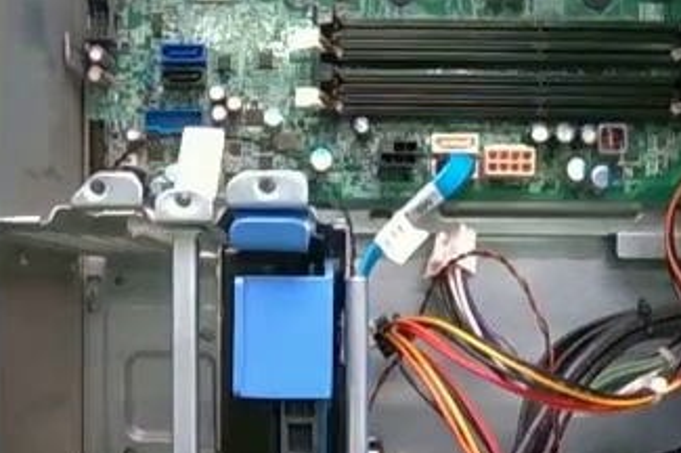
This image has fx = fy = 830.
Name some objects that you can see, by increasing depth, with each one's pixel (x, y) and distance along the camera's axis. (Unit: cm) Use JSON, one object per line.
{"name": "blue plastic latch", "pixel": [279, 231], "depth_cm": 17.2}
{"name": "blue plastic latch", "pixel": [283, 328], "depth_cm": 17.8}
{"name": "blue flat cable", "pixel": [455, 173], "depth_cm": 27.1}
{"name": "black RAM slot", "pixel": [462, 110], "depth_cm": 31.2}

